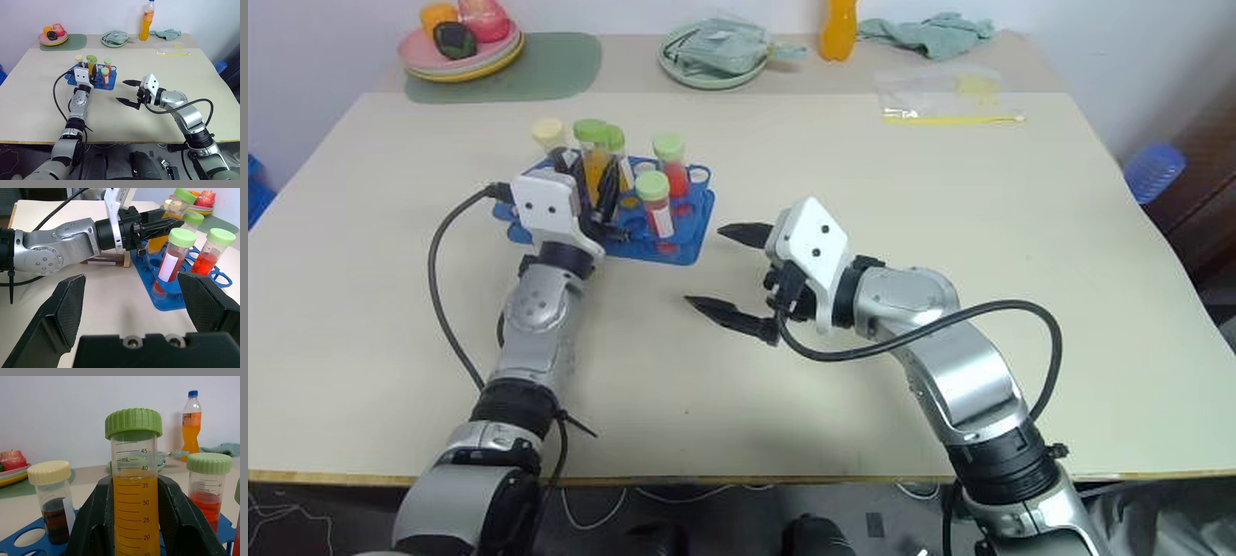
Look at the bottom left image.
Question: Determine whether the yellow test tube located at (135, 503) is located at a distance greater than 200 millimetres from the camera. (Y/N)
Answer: N

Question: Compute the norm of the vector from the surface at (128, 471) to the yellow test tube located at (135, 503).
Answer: 19 millimetres

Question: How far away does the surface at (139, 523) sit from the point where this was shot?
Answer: 88 millimetres

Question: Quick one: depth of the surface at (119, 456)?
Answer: 92 millimetres

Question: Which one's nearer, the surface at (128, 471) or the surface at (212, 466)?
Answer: the surface at (128, 471)

